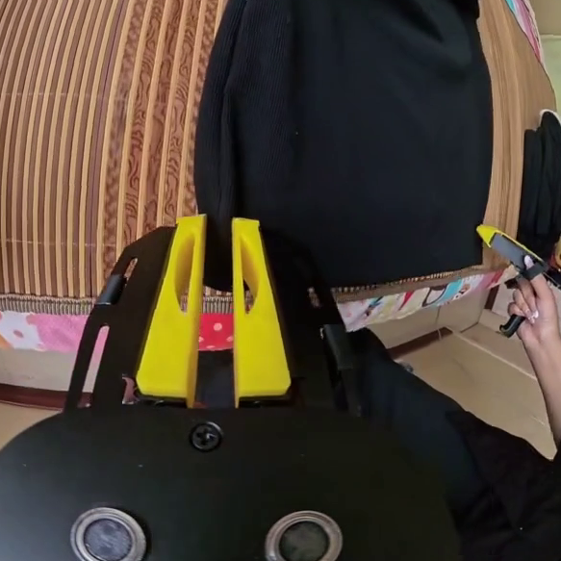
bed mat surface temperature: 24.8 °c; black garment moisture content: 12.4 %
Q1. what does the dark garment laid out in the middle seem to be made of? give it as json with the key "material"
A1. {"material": "knit fabric"}

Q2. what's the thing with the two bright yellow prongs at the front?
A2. it's a gripper with two yellow fingers.

Q3. Give the depth of the striped bamboo mat at x=62, y=71 relative to the camera. (in centimetres)
A3. About 10.7 cm.

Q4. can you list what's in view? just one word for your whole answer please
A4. clothes

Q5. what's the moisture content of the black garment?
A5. the black garment's moisture content is 12.4 %.

